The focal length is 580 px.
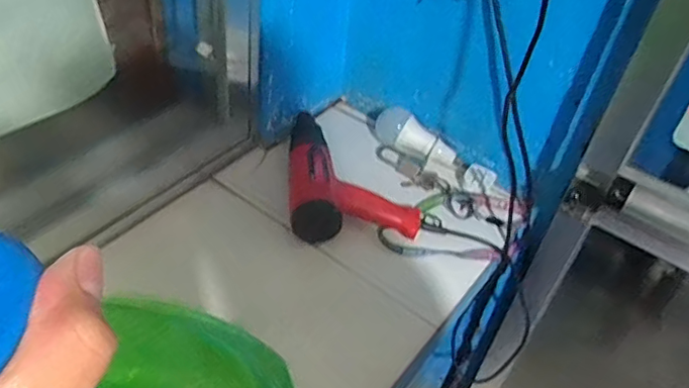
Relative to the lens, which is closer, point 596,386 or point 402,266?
point 402,266

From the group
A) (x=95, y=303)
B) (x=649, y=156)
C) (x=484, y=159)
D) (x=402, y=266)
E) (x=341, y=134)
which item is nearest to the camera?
(x=95, y=303)

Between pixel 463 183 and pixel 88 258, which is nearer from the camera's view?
pixel 88 258

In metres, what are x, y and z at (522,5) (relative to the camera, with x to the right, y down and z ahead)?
(0.221, -0.234, 0.726)

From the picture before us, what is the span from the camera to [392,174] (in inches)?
37.65

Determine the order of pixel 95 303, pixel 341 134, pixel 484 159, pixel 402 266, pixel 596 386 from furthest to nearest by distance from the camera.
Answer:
pixel 596 386, pixel 341 134, pixel 484 159, pixel 402 266, pixel 95 303

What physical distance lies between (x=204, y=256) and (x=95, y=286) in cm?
66.5

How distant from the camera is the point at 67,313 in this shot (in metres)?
0.131

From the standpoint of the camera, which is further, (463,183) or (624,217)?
(463,183)

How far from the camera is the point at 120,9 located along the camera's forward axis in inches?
46.94

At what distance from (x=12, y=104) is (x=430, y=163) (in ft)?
1.987

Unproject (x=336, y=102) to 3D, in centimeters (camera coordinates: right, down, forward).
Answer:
(-1.4, -16.6, 106.3)

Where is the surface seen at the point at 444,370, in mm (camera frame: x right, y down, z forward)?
(218, 386, 1281)

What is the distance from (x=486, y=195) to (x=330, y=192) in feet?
0.869

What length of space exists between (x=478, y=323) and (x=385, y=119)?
437 mm

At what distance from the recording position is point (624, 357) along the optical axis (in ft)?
5.336

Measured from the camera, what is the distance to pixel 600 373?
1649 millimetres

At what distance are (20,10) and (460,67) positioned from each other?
1.947ft

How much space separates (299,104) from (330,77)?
8.3cm

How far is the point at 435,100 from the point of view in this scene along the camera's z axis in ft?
3.130

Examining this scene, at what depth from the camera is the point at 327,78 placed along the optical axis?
40.25 inches

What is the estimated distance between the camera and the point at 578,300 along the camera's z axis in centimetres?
169.9

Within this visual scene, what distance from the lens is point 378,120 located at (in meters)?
1.000
